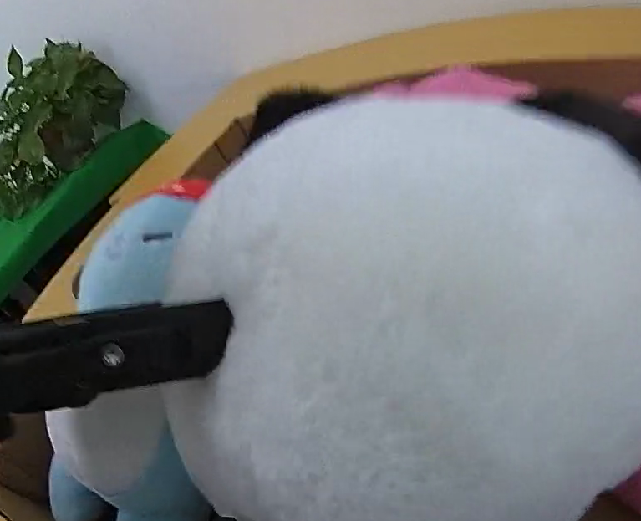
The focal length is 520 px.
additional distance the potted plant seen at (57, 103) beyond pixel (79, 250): 0.386 metres.
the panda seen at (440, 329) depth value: 0.104 metres.
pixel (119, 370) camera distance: 0.110 metres.
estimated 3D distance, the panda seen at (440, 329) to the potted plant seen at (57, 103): 1.209 metres.
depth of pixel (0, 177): 1.150 metres.
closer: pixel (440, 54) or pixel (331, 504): Pixel (331, 504).
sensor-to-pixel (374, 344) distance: 0.110 metres.
